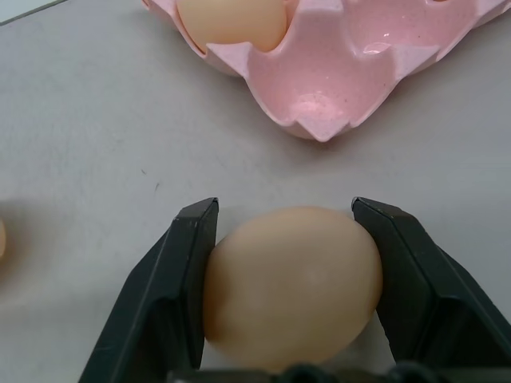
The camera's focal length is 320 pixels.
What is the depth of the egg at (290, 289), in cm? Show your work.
True size ≈ 4.3 cm
Edges: (204, 289), (381, 289)
Size in pixels = 381 − 204 = 177 px
Distance = focal length × true size ÷ size in pixels = 320 × 4.3 ÷ 177 = 7.8 cm
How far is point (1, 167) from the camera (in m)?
0.119
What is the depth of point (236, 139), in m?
0.124
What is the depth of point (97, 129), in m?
0.128
